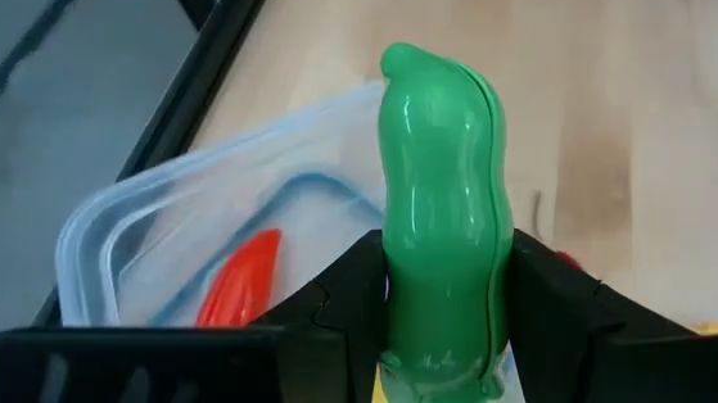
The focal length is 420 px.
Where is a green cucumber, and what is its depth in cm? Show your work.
Location: (439, 276)
Opposite edges: (385, 223), (512, 222)
Size in pixels = √((512 − 385)² + (223 − 222)²) = 127 px
Physical size ≈ 2.6 cm
Depth = focal length × physical size / size in pixels = 420 × 2.6 / 127 = 8.6 cm
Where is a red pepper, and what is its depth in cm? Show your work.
Location: (242, 277)
Opposite edges: (219, 270), (270, 290)
Size in pixels = √((270 − 219)² + (290 − 270)²) = 55 px
Physical size ≈ 2.7 cm
Depth = focal length × physical size / size in pixels = 420 × 2.7 / 55 = 20.6 cm
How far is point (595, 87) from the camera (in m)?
0.294
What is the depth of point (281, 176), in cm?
25.0
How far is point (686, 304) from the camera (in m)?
0.232
